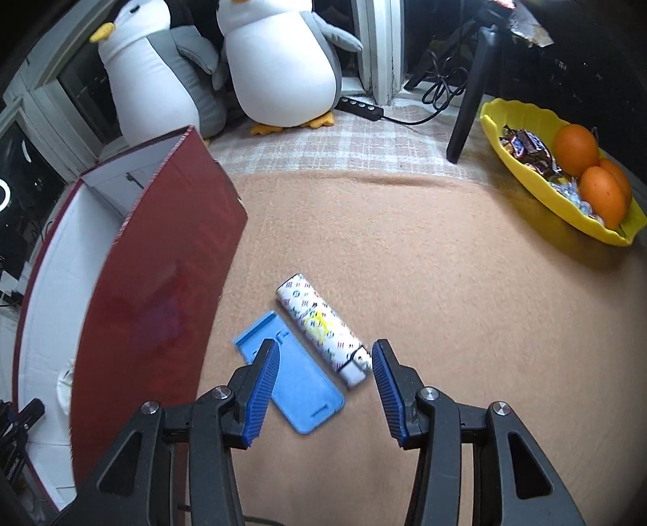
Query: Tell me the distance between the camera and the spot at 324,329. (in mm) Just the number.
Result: 153
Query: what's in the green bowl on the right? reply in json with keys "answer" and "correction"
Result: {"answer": "orange fruit and some wrapped candies", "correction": "the bowl is yellow, not green"}
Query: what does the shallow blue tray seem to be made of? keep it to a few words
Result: plastic, by the look of it
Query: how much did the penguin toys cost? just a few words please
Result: can't tell from the photo
